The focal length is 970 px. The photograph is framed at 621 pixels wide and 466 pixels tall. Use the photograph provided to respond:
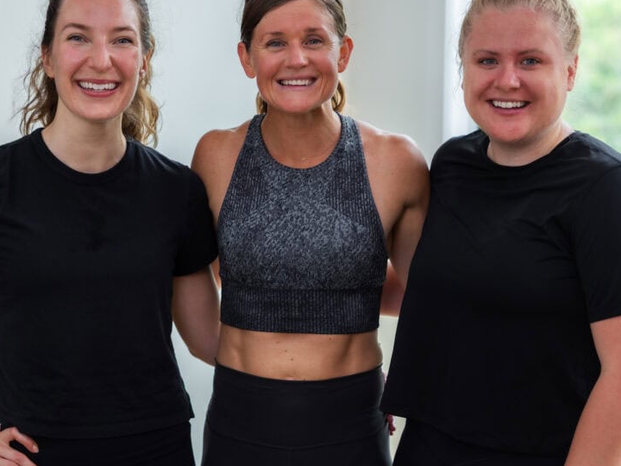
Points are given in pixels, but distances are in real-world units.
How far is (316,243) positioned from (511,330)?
412mm

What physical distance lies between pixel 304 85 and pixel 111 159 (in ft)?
1.25

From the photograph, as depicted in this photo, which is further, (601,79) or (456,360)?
(601,79)

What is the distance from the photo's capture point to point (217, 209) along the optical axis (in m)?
1.83

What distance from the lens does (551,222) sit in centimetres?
149

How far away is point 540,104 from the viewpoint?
1515mm

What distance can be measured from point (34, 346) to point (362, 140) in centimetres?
73

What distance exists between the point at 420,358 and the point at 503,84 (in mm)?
476

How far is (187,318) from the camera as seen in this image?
6.21ft

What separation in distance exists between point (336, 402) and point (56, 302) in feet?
1.78

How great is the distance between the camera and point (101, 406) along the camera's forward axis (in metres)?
1.59

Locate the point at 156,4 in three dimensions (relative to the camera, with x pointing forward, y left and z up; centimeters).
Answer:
(256, 41, 61)

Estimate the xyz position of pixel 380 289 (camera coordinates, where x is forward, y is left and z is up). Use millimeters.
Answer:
(1876, -135, -108)

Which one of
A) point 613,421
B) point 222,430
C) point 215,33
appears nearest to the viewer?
point 613,421

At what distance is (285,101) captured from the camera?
1.76m

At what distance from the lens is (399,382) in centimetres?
169

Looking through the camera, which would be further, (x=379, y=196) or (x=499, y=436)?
(x=379, y=196)

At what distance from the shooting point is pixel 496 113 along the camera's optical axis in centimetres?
154

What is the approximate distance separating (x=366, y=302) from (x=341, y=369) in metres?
0.13

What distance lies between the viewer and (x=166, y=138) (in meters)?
2.64

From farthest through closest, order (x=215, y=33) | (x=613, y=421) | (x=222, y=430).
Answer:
1. (x=215, y=33)
2. (x=222, y=430)
3. (x=613, y=421)

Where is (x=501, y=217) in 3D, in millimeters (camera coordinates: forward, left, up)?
(1552, -302, 25)

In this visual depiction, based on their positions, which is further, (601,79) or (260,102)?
(601,79)
